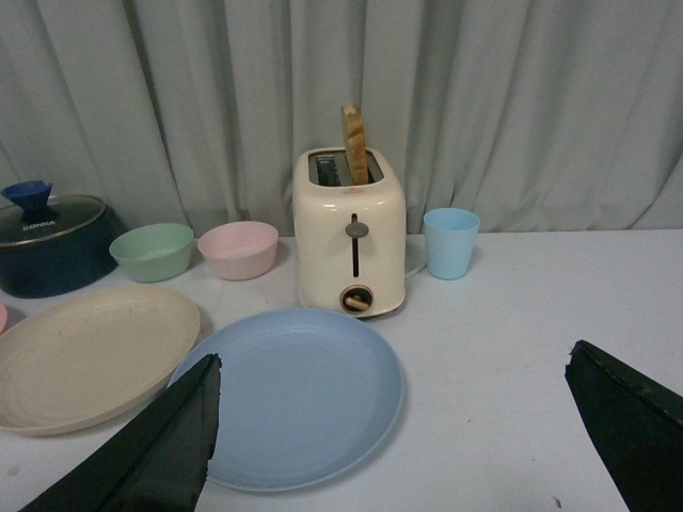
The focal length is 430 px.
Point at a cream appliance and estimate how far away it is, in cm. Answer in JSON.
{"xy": [349, 224], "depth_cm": 44.0}
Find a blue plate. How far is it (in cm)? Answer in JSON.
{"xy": [312, 381], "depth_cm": 43.3}
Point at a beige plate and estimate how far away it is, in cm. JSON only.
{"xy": [89, 357], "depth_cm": 47.1}
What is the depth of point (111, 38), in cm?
52.9
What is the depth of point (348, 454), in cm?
35.4
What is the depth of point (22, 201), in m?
0.56
